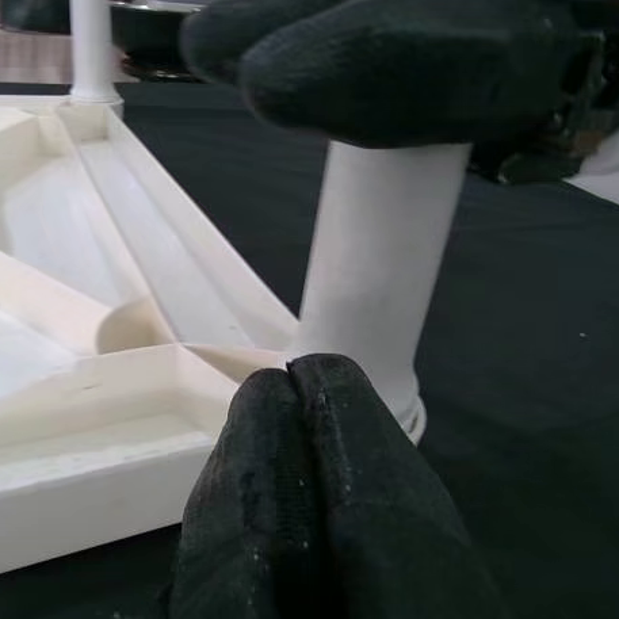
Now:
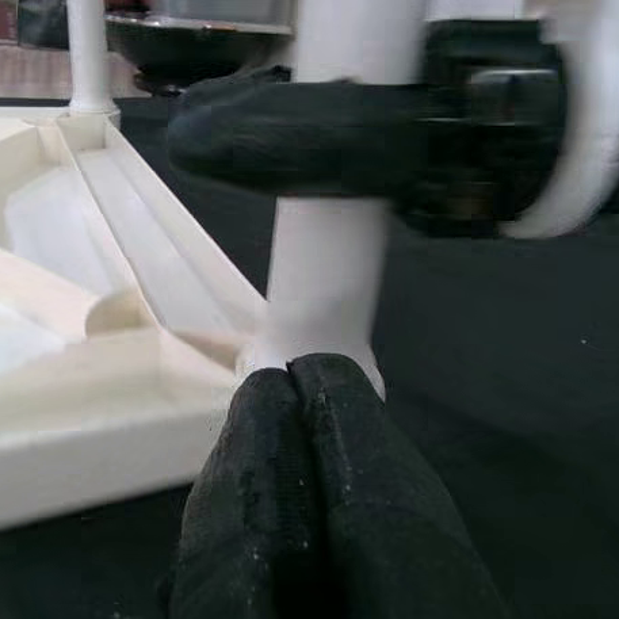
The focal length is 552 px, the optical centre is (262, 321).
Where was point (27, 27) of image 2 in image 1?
[12, 10]
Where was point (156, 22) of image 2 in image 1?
[144, 5]
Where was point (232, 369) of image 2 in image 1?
hidden
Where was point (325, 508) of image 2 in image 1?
on the gripper
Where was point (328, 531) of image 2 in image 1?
on the gripper
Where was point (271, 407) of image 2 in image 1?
on the gripper
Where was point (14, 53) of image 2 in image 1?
out of view
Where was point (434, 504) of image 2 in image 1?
on the gripper
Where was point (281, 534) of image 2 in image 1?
on the gripper
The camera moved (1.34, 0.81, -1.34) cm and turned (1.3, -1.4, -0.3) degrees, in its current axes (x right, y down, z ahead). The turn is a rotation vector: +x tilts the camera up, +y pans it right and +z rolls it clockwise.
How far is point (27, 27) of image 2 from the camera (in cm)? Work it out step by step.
Same point in image 1: (12, 10)
Lens distortion: small
Corrected for the turn = (12, 10) rotated by (-1.3, 1.4, 0.3) degrees = (33, 28)
Disparity in x = 33 − 27 = 6 px, too small to triangulate
Estimated depth ≈ 107.4 cm
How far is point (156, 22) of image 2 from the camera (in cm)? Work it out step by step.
Same point in image 1: (144, 5)
Lens distortion: small
Corrected for the turn = (144, 5) rotated by (-1.3, 1.4, 0.3) degrees = (161, 22)
Disparity in x = 161 − 156 = 5 px, too small to triangulate
Estimated depth ≈ 91.9 cm
